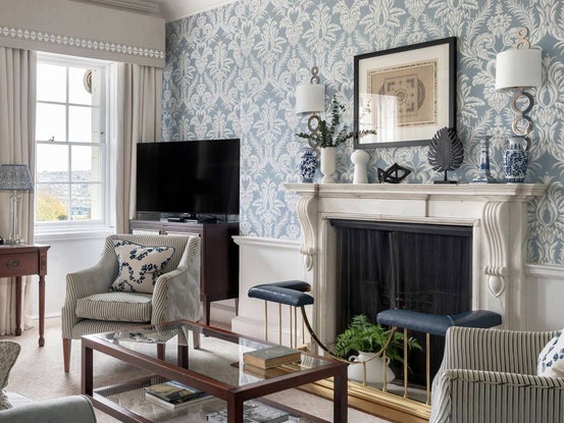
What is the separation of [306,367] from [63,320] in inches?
70.4

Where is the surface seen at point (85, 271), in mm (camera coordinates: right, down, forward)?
(-1213, 371, 4184)

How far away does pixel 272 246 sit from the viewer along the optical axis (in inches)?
194

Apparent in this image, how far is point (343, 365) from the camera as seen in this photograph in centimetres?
290

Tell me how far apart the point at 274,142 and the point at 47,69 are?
204 cm

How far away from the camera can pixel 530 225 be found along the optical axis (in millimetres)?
3667

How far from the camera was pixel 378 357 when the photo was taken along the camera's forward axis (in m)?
3.94

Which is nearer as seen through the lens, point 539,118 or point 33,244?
point 539,118

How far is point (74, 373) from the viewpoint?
4.03 meters

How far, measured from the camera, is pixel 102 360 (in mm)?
4298

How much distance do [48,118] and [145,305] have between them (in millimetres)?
2326

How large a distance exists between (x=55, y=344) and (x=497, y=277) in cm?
295

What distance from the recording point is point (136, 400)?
9.86 feet

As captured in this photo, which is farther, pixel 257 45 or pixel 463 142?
pixel 257 45

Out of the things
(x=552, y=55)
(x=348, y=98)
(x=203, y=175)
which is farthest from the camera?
(x=203, y=175)

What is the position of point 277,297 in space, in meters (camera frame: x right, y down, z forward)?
(-0.03, 0.50, 4.07)

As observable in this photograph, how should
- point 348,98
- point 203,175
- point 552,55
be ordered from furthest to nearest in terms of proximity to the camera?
1. point 203,175
2. point 348,98
3. point 552,55

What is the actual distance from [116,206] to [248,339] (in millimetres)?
2786

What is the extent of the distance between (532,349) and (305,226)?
2054 mm

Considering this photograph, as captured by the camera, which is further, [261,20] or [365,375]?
[261,20]

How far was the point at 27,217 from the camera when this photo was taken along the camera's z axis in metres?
5.11

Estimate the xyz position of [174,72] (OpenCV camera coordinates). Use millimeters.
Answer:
(-932, -1207, 5967)

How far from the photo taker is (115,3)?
5.71 metres
